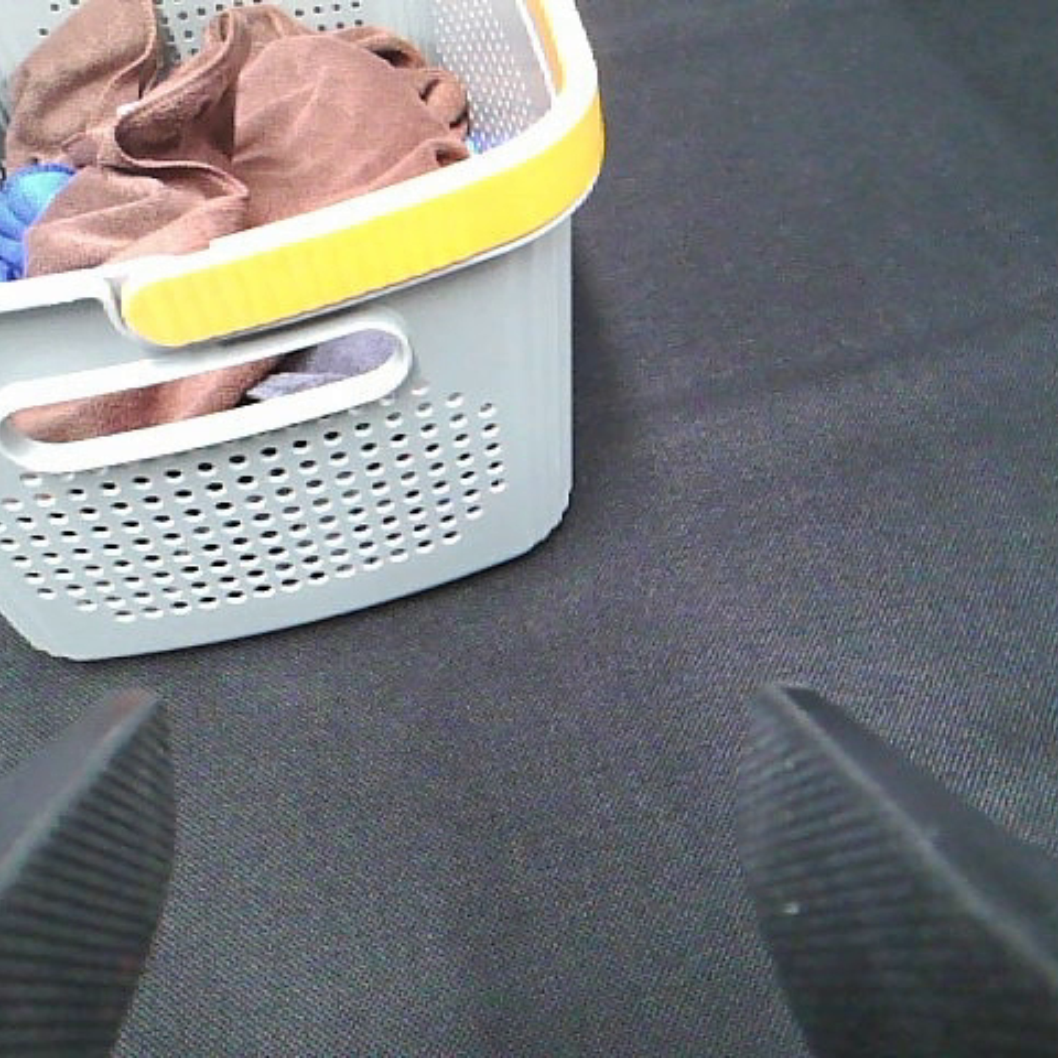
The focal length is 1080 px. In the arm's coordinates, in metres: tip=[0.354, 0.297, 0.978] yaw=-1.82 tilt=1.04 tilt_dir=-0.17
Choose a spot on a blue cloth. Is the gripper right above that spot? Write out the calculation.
Blue cloth: pixel (1, 219)
Where the gripper would land: below the picture
Offset right in the picture: about -0.219 m
Offset up in the picture: about 0.343 m
Picture right, in the arm's axes = (cos(yaw), sin(yaw)) = (cos(-1.82), sin(-1.82)) = (-0.247, -0.969)
Picture up, in the arm's axes = (-sin(yaw), cos(yaw)) = (0.969, -0.247)
Move = offset right * picture right + offset up * picture up = -0.219 * (-0.247, -0.969) + 0.343 * (0.969, -0.247) = (0.386, 0.127) m
New position = tip + move = (0.354, 0.297) + (0.386, 0.127) = (0.740, 0.424) m
Distance to move = sqrt(0.386^2 + 0.127^2) = 0.406 m
Lined up (within 0.02 m)? 0.406 >= 0.02, so no
